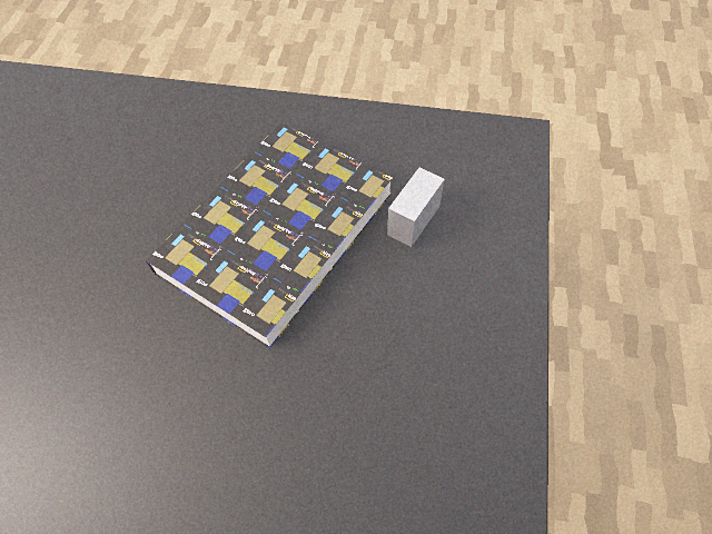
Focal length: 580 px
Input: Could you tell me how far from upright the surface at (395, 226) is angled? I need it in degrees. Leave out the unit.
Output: 0
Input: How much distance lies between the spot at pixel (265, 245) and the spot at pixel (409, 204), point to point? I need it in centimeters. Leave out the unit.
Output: 17.0
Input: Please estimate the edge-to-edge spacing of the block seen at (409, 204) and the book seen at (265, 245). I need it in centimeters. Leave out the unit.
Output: 2.7
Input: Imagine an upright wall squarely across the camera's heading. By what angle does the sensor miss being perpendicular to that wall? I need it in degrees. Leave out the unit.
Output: 30
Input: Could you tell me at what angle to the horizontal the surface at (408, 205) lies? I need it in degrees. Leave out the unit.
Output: 0
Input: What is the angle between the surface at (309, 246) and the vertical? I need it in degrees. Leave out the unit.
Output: 90
